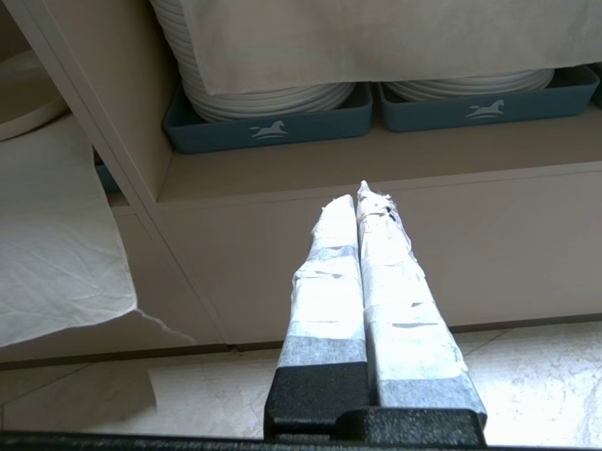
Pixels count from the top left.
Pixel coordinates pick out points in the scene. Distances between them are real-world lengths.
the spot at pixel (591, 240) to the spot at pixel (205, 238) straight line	20.9 in
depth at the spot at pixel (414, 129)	19.8 in
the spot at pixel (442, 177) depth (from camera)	17.7 in
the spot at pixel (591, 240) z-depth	21.2 in
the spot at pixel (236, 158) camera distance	20.3 in
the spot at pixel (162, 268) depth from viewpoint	22.2 in
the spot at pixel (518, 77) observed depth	18.1 in
